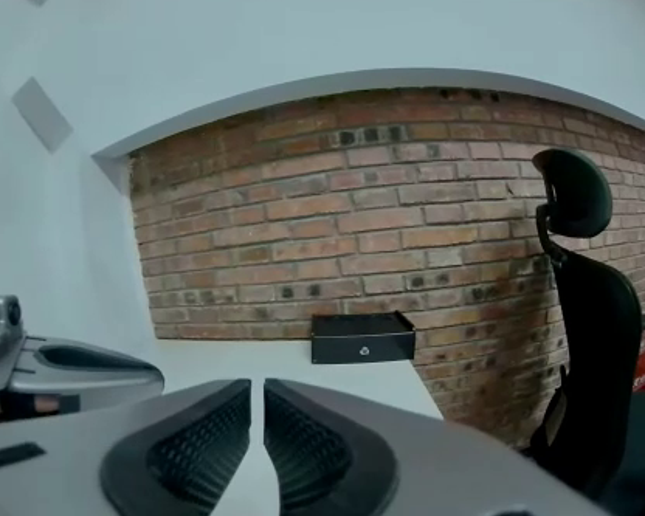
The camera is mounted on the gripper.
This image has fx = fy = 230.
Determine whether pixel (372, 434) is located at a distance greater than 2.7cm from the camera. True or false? true
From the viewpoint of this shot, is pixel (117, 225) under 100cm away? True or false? true
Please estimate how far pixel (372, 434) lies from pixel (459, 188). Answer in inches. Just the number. 28.9
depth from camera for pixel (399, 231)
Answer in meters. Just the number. 0.653
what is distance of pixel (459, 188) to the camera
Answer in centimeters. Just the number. 64.4
